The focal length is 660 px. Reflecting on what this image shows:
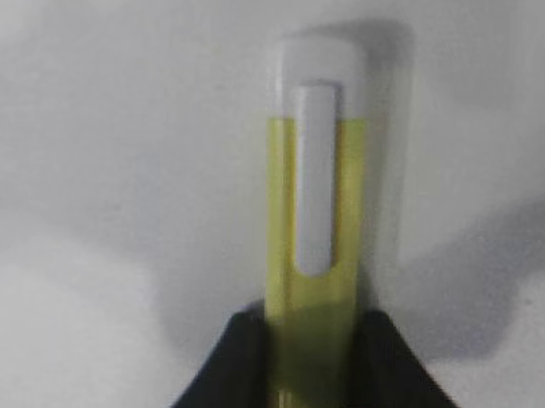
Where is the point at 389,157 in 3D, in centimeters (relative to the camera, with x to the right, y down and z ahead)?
(2.0, -0.8, 11.0)

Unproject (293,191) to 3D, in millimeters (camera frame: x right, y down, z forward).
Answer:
(3, -2, 102)

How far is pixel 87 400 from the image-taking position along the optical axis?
12.8 centimetres

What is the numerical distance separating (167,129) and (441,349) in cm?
6.2

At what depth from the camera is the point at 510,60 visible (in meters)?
0.103

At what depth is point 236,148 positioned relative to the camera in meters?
0.112

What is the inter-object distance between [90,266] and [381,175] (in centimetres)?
5.4

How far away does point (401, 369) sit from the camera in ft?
0.307

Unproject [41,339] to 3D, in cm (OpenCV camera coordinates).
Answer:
(-4.2, 2.5, 12.5)

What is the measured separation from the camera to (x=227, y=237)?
116 mm

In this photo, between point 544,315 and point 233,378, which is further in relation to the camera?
point 544,315

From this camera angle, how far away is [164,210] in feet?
0.381

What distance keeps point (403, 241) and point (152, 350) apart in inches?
1.96

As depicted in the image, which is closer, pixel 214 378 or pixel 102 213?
pixel 214 378

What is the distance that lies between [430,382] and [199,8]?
6.6cm

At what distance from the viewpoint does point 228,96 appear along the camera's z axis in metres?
0.110

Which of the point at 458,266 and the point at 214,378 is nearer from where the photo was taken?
the point at 214,378

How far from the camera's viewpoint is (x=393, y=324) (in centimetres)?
10.8

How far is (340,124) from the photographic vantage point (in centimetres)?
9.8

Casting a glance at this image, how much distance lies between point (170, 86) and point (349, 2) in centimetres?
3.2
